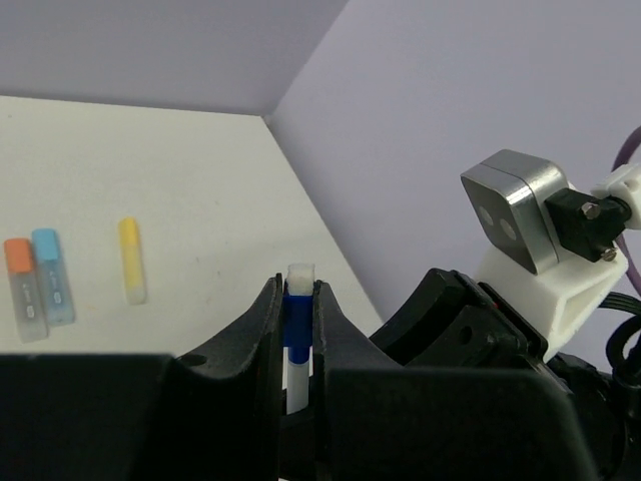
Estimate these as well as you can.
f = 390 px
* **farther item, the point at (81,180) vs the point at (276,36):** the point at (276,36)
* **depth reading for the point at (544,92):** 0.534 meters
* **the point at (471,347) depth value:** 0.142 meters
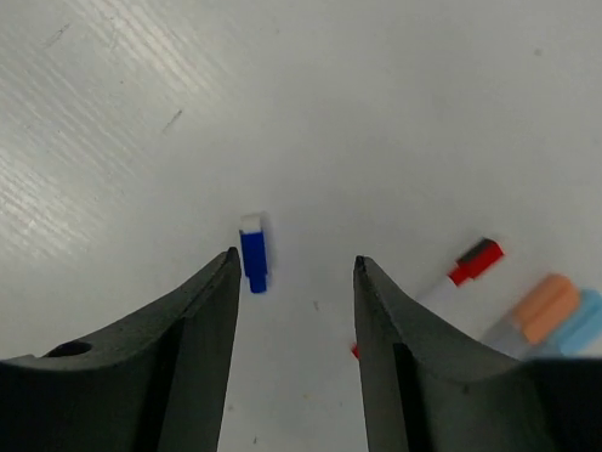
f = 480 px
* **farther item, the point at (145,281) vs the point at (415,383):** the point at (145,281)
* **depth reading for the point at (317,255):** 0.266 meters
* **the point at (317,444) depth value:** 0.290 meters
